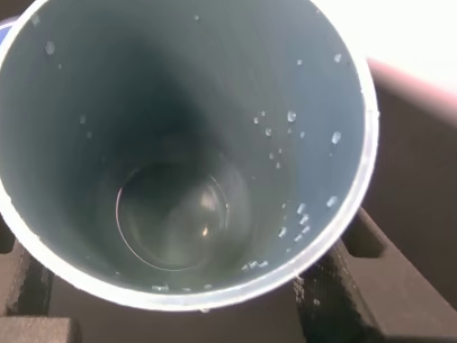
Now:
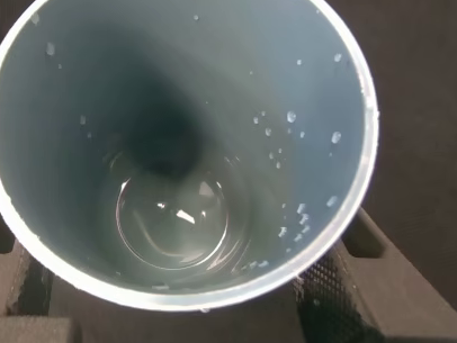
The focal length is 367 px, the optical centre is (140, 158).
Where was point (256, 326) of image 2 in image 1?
[219, 338]
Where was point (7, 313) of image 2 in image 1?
on the gripper
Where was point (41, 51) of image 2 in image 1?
on the gripper
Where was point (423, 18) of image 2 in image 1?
hidden
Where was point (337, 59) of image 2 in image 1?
on the gripper
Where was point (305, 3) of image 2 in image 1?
on the gripper
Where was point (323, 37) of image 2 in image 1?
on the gripper
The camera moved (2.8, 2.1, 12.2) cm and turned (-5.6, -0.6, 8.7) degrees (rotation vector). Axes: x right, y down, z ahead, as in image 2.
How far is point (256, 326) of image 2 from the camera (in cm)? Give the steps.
Match in image 1: (219, 338)
Lens distortion: small
With the camera's turn undone = (219, 338) rotated by (5.6, 0.6, -8.7) degrees = (243, 282)
Parallax in y = 282 - 326 = -44 px
Pixels from centre = 282 - 158 = 124 px
Depth = (focal length * move down - pixels from centre * move ahead) / parallax = (367 * 2.1 - 124 * 12.2) / (-44) = (770.7 - 1512.8) / (-44) = -742.1 / (-44) = 16.9 cm
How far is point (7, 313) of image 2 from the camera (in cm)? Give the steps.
Match in image 1: it moves with the camera, so can't triangulate
Estimated depth ~ 7.7 cm
